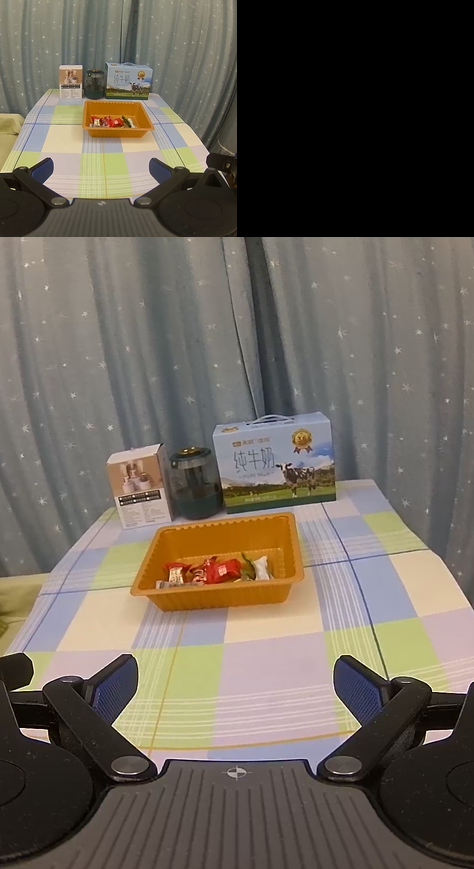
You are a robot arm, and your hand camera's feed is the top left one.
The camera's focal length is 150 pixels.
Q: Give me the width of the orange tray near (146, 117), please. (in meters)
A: About 0.275 m
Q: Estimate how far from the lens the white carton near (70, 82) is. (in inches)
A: About 31.2 in
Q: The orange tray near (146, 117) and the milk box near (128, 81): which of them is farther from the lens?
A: The milk box
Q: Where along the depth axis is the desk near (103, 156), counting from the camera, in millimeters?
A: About 489 mm
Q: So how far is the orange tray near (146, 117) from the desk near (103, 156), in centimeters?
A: About 25.6 cm
